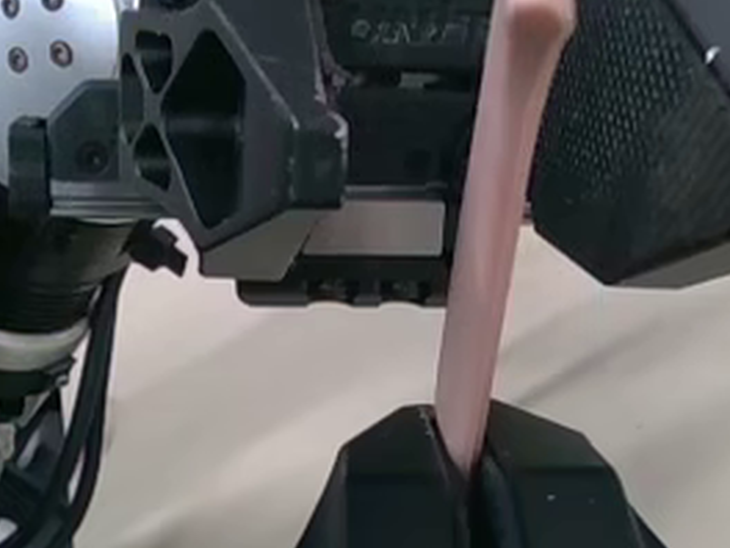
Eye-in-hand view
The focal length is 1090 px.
**How far apart are the point at column 681, row 78 and the point at column 327, row 84 in real space, point to point? No need to be exact.**
0.04m.

**The point at column 488, row 430 — depth?
(A) 0.08m
(B) 0.05m**
(A)

**Estimate depth: the point at column 327, row 84.
(A) 0.21m
(B) 0.11m**
(B)

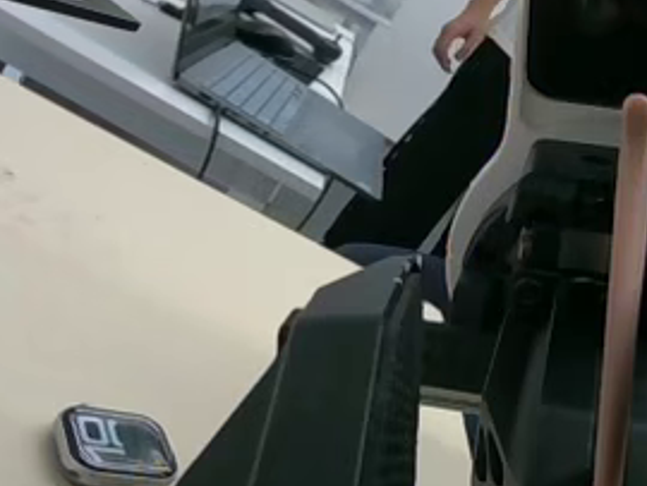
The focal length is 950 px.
**How far apart are the point at column 310, row 245 and the point at column 63, row 446 in real space, point to point?
(A) 0.37m
(B) 0.19m**
(A)

**The point at column 109, row 221 — depth?
(A) 0.31m
(B) 0.96m
(C) 0.55m
(D) 0.17m**
(C)

**Estimate depth: the point at column 166, row 10.
(A) 0.50m
(B) 1.11m**
(B)

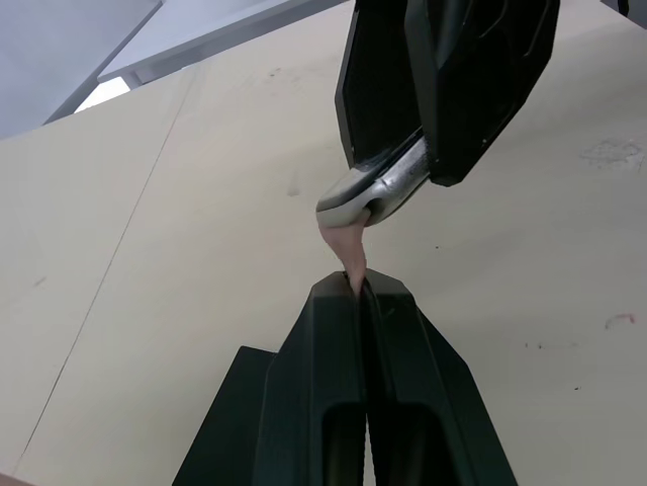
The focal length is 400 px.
**How far apart are the point at column 192, row 94 and the point at column 642, row 302 in real space, point to point?
(A) 0.52m
(B) 1.12m**
(A)

**The point at column 127, row 302 — depth?
(A) 0.03m
(B) 0.14m
(C) 0.07m
(D) 0.28m**
(D)

**Estimate depth: the point at column 396, row 180.
(A) 0.04m
(B) 0.08m**
(B)

